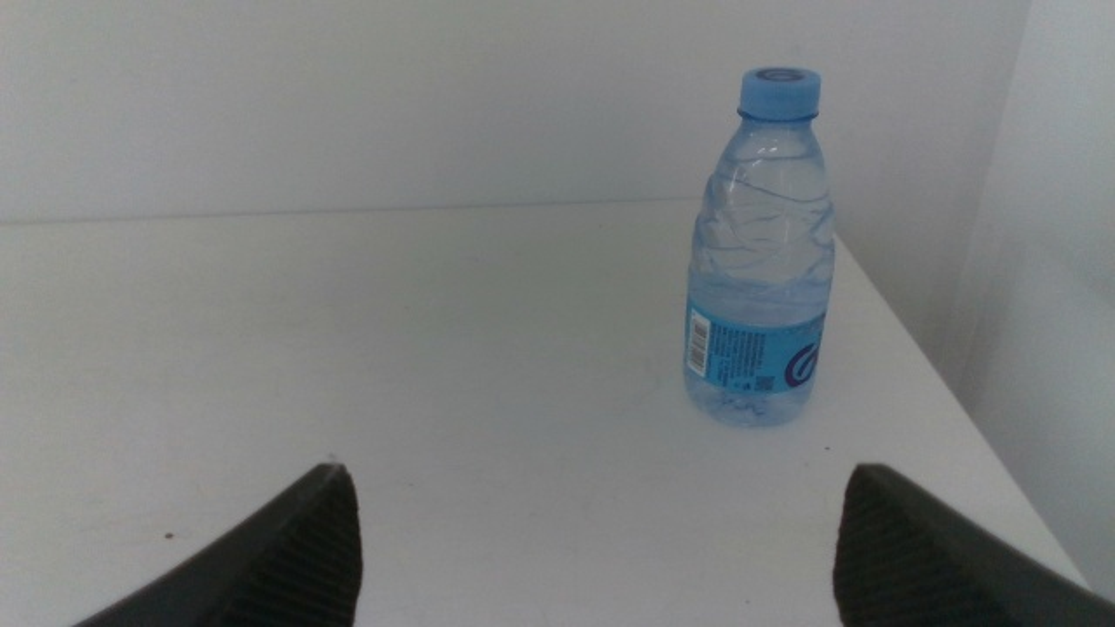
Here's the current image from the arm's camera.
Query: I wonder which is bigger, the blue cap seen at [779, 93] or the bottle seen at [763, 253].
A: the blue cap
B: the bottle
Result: B
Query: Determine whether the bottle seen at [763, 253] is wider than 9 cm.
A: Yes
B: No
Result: B
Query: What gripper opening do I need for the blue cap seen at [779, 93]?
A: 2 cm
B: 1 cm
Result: A
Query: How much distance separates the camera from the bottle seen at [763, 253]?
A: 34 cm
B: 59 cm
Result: A
